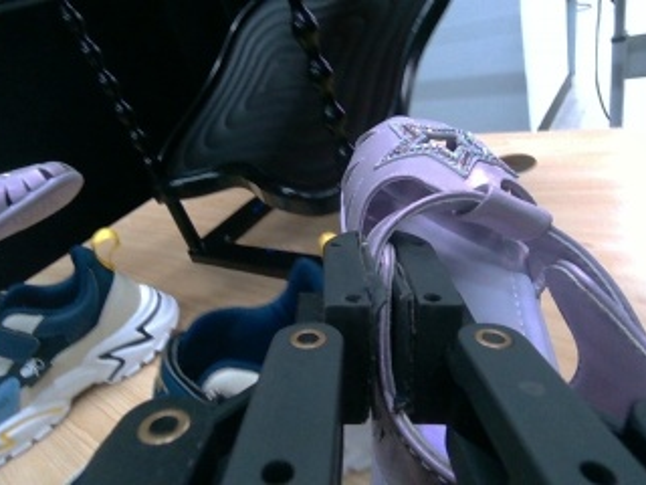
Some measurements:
- the spot at (182,229) observed depth (metres): 0.490
- est. distance the spot at (382,419) to the spot at (431,221) (metres): 0.061
- the spot at (105,188) → the spot at (309,275) length (metres): 1.274
- farther from lens, the spot at (53,251) or the spot at (431,221): spot at (53,251)
